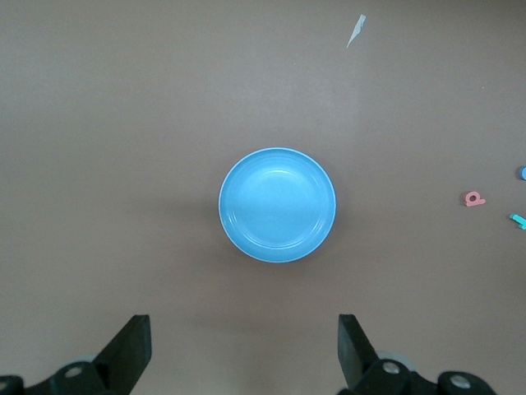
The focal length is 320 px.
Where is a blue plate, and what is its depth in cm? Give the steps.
Pixel: (276, 195)
Endpoints: (236, 164), (317, 245)
Size in the image = sqrt((317 - 236)**2 + (245 - 164)**2) = 115 px
True size ~ 19.6 cm
Depth = focal length * true size / size in the image = 320 * 19.6 / 115 = 54.5 cm
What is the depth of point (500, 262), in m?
0.564
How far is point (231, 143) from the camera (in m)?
0.544
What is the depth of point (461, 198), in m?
0.547
